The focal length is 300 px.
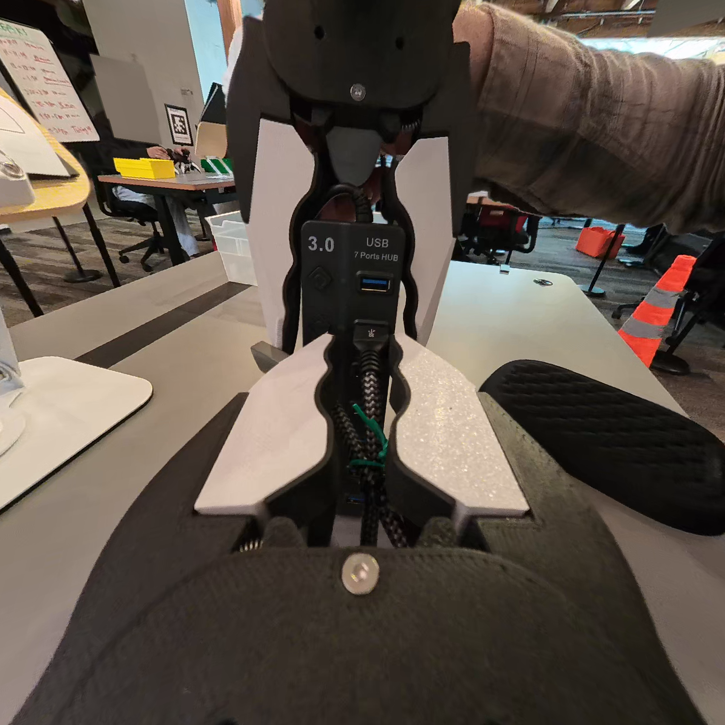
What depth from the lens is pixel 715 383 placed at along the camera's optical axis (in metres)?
1.64

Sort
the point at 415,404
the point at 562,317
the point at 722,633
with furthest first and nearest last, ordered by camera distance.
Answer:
1. the point at 562,317
2. the point at 722,633
3. the point at 415,404

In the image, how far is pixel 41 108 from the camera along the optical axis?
3.479 ft

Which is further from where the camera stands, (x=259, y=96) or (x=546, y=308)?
(x=546, y=308)

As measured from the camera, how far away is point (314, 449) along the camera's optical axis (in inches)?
2.93

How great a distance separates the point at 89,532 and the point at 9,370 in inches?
7.47

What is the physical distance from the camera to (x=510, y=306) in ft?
1.64

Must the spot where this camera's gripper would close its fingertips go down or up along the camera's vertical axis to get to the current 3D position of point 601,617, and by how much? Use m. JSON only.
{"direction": "down", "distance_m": 0.050}

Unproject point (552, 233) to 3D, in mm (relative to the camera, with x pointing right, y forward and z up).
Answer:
(3050, 4880, 2063)

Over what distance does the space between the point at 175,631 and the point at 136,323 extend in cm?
45.1

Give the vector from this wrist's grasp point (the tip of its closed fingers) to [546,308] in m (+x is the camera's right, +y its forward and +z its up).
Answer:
(0.300, 0.353, 0.077)

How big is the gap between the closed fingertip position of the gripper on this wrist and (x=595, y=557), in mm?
107

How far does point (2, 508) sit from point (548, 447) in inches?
15.00

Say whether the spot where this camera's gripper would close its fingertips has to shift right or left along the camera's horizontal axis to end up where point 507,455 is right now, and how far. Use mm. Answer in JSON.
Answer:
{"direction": "right", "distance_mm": 34}

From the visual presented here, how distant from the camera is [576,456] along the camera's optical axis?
0.23m

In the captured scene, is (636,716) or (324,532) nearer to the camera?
(636,716)

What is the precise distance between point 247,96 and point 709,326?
3.36 m

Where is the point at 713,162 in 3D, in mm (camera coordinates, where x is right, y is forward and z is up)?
(253, 220, 144)

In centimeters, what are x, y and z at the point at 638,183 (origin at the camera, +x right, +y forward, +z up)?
(21.0, 23.2, 13.6)

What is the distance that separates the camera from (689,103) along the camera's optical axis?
204 mm

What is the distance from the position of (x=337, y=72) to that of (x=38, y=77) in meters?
1.70

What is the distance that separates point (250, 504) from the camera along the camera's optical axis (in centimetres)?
6.3

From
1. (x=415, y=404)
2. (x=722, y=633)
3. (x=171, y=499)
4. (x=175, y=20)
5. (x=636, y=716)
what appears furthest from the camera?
(x=175, y=20)

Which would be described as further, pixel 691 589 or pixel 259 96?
pixel 691 589

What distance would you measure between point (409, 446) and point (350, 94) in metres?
0.13

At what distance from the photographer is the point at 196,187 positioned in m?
1.89

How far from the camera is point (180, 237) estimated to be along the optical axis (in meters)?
2.46
